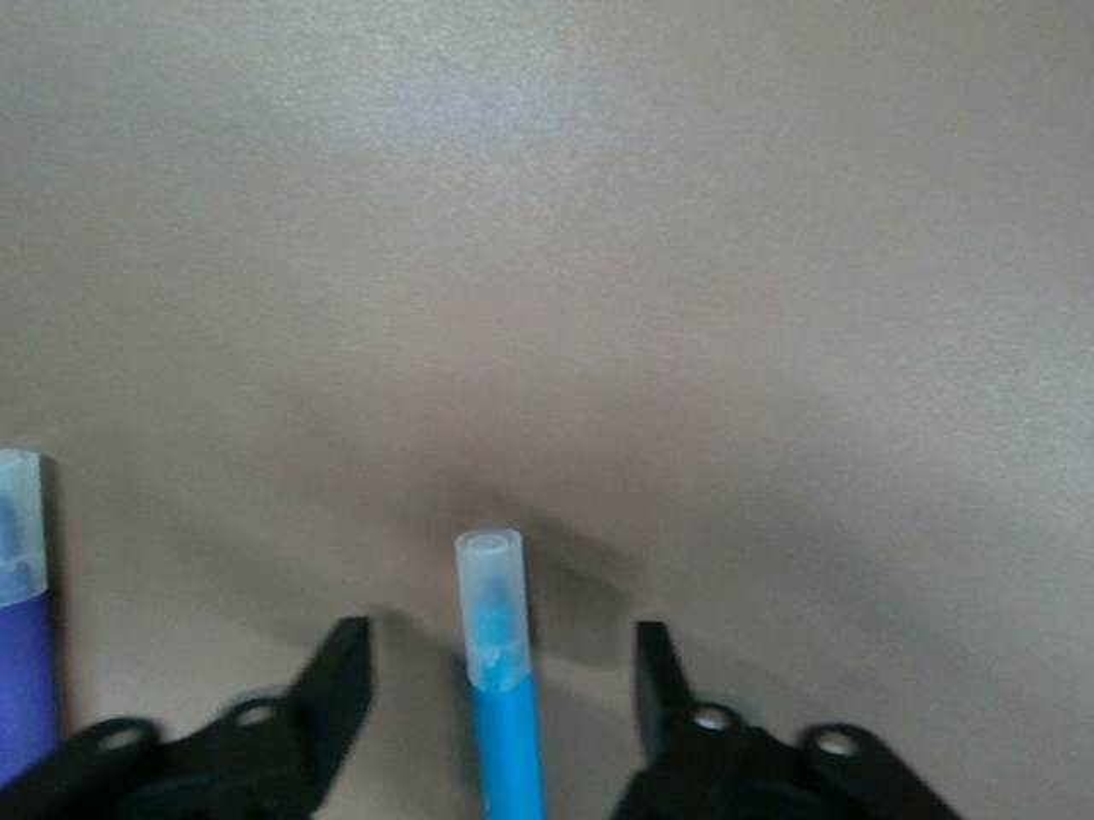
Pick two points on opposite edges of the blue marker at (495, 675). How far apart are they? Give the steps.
Actual size: about 1.4 cm
Edges: (470, 678), (530, 673)
Apparent size = sqrt((530 - 470)^2 + (678 - 673)^2) = 60 px
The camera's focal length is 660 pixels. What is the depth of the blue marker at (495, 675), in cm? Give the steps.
Depth = focal length * actual size / apparent size = 660 * 1.4 / 60 = 15.4 cm
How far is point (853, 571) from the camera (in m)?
0.158
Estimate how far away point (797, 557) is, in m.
0.158
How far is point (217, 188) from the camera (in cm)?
14.8
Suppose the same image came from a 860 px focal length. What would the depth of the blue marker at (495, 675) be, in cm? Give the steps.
Depth = focal length * actual size / apparent size = 860 * 1.4 / 60 = 20.1 cm
